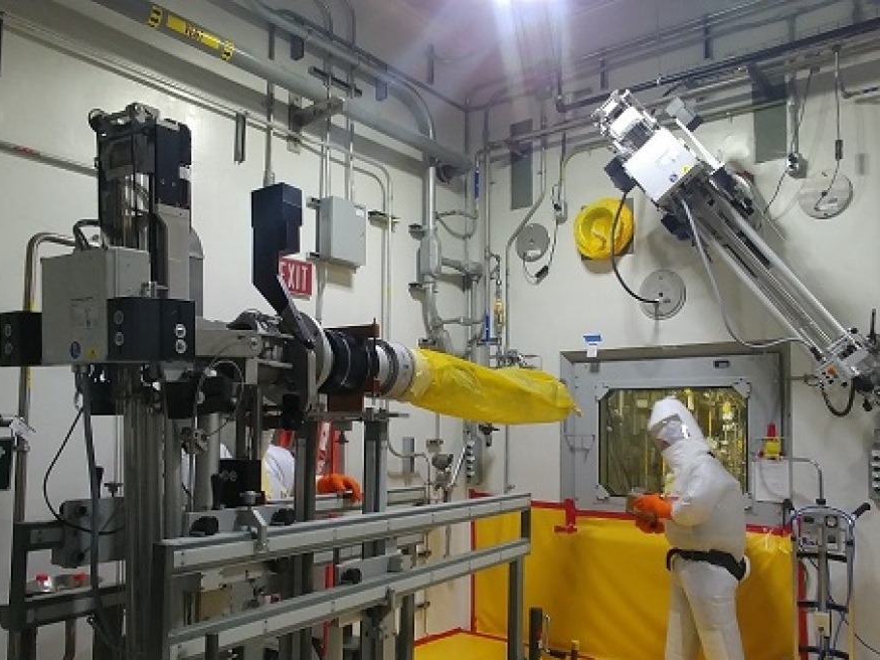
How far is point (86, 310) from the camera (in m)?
1.877
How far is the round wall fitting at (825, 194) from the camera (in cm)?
433.2
